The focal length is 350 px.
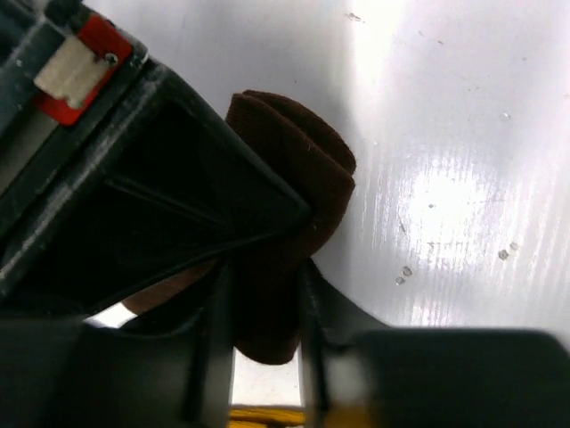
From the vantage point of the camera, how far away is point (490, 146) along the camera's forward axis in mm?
135

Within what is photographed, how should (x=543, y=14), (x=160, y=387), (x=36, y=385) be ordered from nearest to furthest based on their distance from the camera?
(x=36, y=385) < (x=160, y=387) < (x=543, y=14)

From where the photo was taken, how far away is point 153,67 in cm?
6.2

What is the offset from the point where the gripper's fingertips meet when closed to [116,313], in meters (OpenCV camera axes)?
(-0.085, 0.035, 0.038)

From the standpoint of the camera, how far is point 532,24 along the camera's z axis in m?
0.125

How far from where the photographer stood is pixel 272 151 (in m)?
0.107

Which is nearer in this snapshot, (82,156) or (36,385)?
(36,385)

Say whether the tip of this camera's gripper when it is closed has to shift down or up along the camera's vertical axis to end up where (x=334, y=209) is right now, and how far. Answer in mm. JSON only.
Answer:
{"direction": "up", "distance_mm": 20}

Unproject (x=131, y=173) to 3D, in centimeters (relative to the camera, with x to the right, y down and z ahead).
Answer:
(-3.2, -0.9, 7.3)

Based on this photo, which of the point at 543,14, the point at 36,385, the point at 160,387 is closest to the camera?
the point at 36,385

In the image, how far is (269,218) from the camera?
11.1 cm

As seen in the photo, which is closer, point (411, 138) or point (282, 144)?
point (282, 144)

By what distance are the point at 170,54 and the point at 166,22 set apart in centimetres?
1.4

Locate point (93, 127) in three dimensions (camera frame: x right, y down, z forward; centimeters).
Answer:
(-3.3, -1.6, 6.1)

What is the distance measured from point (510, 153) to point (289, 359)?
118 mm

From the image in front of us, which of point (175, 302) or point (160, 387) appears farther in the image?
point (175, 302)

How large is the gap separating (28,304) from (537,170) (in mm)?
169

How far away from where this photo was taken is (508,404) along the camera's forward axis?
1.17 inches

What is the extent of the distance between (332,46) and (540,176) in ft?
0.316

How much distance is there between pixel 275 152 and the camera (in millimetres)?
107

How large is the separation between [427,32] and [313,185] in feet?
0.256

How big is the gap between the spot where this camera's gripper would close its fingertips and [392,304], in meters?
0.059

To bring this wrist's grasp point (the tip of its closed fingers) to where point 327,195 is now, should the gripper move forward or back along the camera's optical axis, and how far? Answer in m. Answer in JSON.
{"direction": "back", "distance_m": 0.032}

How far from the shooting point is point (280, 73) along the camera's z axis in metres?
0.147

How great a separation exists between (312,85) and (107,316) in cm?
16.0

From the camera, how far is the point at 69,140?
0.061 m

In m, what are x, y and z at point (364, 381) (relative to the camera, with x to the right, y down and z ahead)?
(0.012, 0.024, 0.051)
